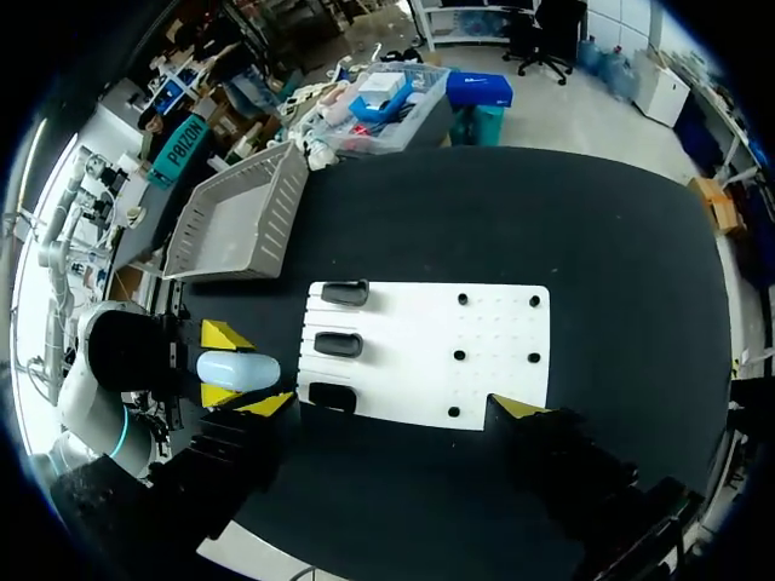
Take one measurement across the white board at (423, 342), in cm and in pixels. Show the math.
Physical size ≈ 15.7 cm
Opposite edges: (421, 424), (426, 283)
Apparent size = √((426 − 421)² + (424 − 283)²) = 141 px
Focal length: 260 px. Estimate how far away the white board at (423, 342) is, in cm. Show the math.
Distance from the camera = focal length × physical size ÷ apparent size = 260 × 15.7 ÷ 141 = 29.0 cm
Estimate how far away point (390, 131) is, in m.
0.535
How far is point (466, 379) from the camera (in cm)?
25.2
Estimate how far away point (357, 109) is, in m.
0.539
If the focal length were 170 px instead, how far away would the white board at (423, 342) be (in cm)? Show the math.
Distance from the camera = focal length × physical size ÷ apparent size = 170 × 15.7 ÷ 141 = 18.9 cm
